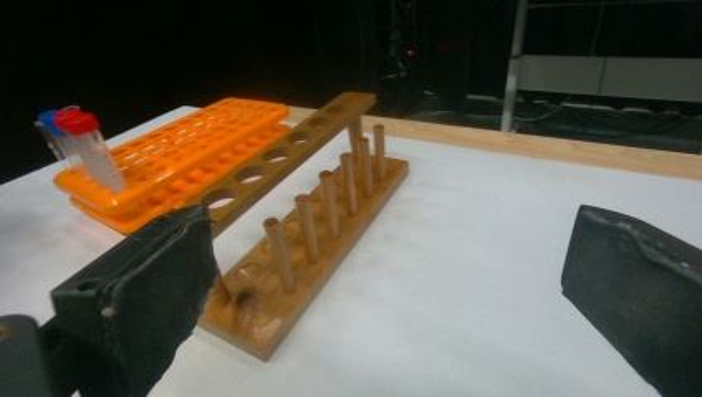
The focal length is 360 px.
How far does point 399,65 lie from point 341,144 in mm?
1683

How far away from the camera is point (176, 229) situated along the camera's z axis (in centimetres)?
7.5

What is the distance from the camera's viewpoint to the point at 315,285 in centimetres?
25.6

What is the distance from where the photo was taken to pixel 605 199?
0.31 meters

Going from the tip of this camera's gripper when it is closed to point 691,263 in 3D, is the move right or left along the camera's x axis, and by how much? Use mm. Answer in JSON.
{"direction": "right", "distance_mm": 50}

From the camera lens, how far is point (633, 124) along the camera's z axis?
1690 mm

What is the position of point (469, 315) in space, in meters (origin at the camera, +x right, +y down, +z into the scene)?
(0.078, 0.076, 0.234)

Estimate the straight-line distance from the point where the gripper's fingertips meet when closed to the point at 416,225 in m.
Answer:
0.21

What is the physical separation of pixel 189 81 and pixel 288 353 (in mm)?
1337

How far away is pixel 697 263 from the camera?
6.2cm

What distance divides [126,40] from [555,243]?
4.138 ft

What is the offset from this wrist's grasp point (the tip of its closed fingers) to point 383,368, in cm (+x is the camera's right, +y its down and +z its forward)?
(1.1, 9.4, 9.9)

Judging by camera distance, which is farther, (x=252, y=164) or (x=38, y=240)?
(x=38, y=240)

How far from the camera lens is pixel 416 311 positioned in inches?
9.48

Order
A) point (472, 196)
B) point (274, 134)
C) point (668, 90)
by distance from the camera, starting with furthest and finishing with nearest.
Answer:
1. point (668, 90)
2. point (274, 134)
3. point (472, 196)

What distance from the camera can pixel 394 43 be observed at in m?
2.00

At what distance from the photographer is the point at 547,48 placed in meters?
1.70

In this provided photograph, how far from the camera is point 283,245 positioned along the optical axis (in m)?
0.23

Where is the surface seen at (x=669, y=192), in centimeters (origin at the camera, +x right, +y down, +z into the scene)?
(27.9, -0.5, 31.2)

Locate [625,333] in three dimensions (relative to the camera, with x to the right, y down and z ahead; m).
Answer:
(0.056, 0.028, 0.073)

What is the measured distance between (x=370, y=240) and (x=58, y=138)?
0.955 feet

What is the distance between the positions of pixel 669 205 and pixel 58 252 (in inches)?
21.54

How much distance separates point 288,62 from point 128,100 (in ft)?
2.63

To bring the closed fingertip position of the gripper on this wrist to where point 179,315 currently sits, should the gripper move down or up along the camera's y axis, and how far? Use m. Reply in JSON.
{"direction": "down", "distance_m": 0.017}

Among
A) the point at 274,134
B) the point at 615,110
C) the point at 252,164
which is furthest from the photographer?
the point at 615,110

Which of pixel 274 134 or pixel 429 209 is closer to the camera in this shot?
pixel 429 209
